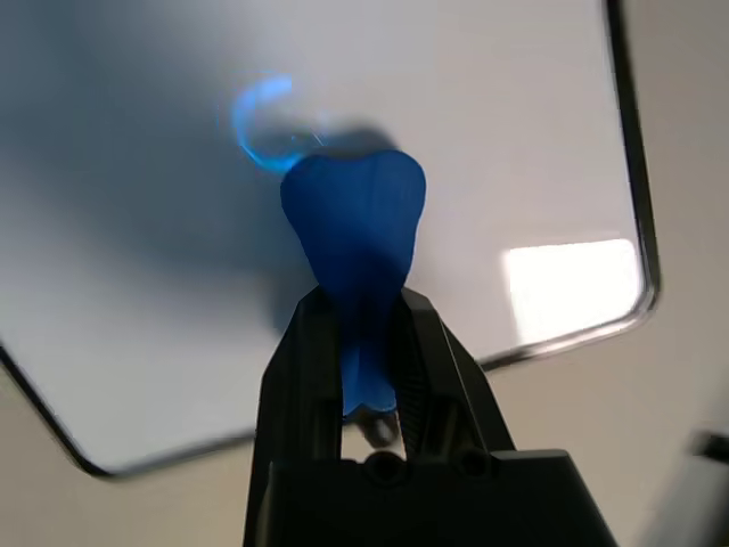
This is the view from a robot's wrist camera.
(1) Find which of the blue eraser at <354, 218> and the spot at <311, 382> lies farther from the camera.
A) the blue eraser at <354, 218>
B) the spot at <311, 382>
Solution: A)
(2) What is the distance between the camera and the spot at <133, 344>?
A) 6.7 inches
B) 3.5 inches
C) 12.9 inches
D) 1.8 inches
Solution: A)
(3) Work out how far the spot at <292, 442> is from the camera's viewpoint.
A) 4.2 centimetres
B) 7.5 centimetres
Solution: B)
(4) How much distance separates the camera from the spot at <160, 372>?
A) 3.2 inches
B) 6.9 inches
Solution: B)
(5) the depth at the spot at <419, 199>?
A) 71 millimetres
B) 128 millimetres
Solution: B)
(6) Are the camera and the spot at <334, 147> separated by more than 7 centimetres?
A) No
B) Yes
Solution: B)
